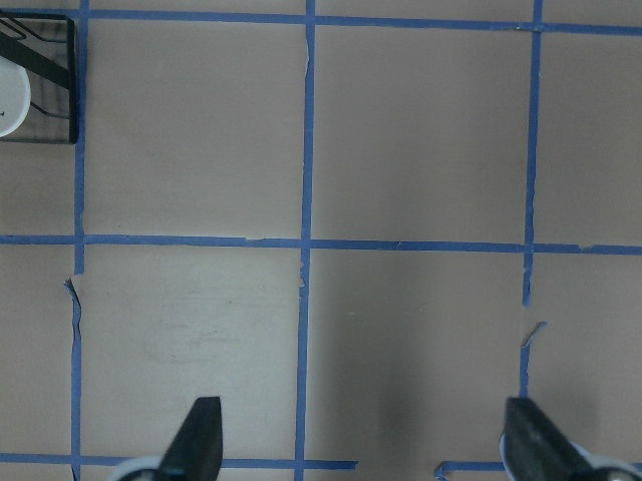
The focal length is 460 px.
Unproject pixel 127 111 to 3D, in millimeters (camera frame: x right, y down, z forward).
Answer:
(-209, -136, 491)

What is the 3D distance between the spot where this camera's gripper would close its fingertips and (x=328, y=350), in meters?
0.345

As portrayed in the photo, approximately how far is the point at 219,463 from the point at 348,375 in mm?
371

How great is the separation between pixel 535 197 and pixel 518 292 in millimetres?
103

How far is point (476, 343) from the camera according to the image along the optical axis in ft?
1.647

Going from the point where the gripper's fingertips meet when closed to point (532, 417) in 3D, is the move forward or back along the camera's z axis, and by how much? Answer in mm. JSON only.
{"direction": "back", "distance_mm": 31}

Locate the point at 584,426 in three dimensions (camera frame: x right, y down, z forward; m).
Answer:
(0.283, 0.204, 0.505)

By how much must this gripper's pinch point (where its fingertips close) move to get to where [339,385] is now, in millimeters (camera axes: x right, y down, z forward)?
(3, 99, 340)

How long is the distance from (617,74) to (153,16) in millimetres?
500

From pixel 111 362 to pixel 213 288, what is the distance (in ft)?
0.442

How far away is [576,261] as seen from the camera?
1.646 feet

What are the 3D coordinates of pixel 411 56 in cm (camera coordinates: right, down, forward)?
(9.2, -19.6, 49.5)

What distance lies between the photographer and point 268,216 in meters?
0.496

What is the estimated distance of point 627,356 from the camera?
504 millimetres

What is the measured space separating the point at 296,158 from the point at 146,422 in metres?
0.326

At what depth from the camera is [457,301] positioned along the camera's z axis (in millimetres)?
501

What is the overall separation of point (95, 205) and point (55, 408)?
22.2cm

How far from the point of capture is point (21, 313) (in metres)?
0.494

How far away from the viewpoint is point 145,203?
0.494 metres

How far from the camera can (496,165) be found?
19.62 inches

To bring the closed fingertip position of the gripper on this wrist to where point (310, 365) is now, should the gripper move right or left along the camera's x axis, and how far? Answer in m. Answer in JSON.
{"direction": "left", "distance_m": 0.028}

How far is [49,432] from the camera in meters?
0.497
